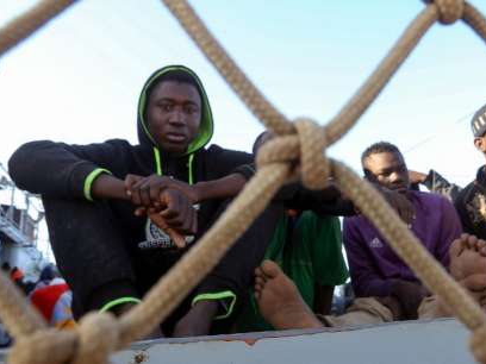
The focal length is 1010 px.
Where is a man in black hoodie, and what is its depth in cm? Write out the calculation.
Pixel: (145, 206)
Endpoints: (114, 139), (207, 332)
Span in pixels = √((207 - 114)² + (332 - 139)²) = 214 px
Real span ≈ 64.4 cm
Distance from the camera = focal length × real span / span in pixels = 1010 × 64.4 / 214 = 303.9 cm
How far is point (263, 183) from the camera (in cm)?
193.5
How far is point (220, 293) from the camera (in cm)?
299.4
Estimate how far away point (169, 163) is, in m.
3.437
